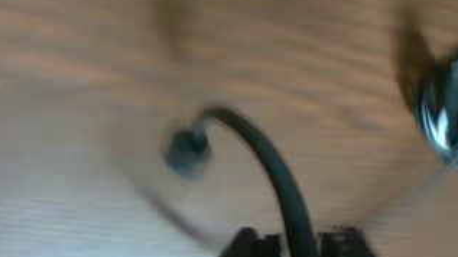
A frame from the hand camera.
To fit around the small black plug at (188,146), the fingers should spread 2.2 cm.
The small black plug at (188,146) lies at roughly 24.8 cm from the camera.
